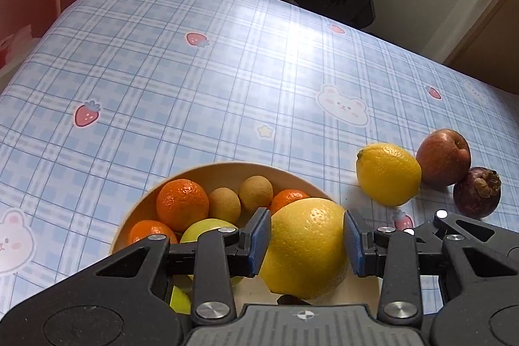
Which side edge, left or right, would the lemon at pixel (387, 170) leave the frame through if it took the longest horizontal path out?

Left

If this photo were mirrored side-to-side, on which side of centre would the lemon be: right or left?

Left

